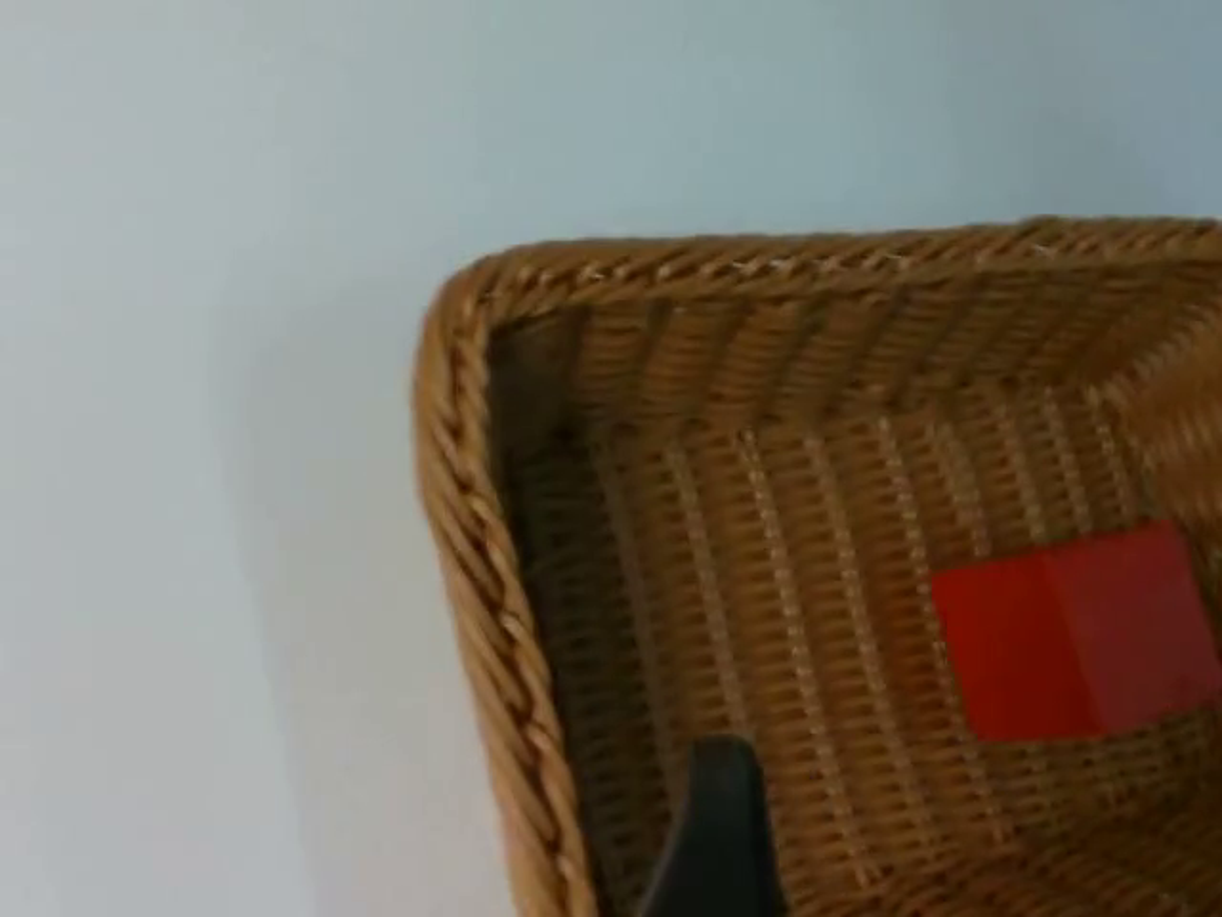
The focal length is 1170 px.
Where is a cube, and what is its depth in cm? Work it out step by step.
Pixel: (1079, 631)
Opposite edges: (1057, 547), (1103, 735)
Size in the image = √((1103 - 1057)² + (735 - 547)²) = 194 px
Physical size ≈ 5.0 cm
Distance = focal length · physical size / size in the image = 1170 · 5.0 / 194 = 30.2 cm
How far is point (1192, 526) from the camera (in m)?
0.389
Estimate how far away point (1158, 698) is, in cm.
31.4
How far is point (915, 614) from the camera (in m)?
0.344
